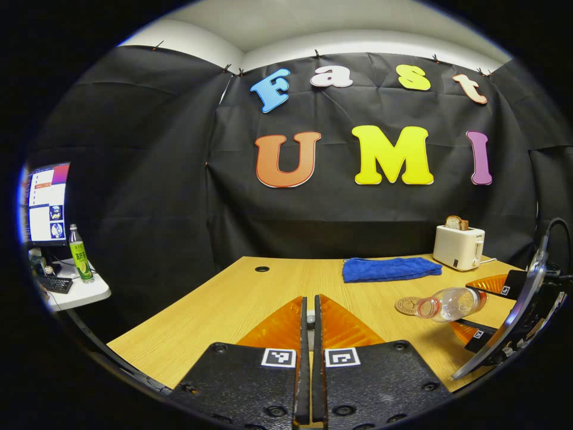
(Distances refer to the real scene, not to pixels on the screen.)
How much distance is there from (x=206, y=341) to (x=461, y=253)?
2.484ft

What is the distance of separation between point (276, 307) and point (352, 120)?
85.7 cm

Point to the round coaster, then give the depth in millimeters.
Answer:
[408, 306], 330 millimeters

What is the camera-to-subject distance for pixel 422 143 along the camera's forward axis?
2.014 feet

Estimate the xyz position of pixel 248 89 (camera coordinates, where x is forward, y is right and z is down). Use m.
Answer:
(0.900, -0.260, -0.853)

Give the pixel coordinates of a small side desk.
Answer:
(82, 292)

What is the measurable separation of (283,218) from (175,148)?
2.127 ft

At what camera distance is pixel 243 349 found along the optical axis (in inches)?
2.61

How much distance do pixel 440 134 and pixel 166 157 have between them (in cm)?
124.8

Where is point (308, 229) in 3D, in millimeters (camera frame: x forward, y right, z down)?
(775, 91, 68)

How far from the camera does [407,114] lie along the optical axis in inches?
24.87

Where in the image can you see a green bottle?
(80,254)

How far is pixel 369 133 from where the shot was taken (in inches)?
27.52

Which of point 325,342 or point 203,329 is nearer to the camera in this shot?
point 325,342

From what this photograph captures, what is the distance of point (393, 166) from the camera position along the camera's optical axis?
0.667 metres

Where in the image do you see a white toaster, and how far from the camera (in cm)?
(458, 246), 43.6 cm

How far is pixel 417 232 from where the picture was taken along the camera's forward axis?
64.6 centimetres

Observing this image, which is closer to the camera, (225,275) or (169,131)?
(225,275)

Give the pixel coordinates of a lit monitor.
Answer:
(48, 203)

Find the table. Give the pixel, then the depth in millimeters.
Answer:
(219, 311), 369 millimeters

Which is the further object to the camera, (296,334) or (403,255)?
(403,255)

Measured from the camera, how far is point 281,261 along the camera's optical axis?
0.751m

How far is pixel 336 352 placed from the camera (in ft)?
0.204
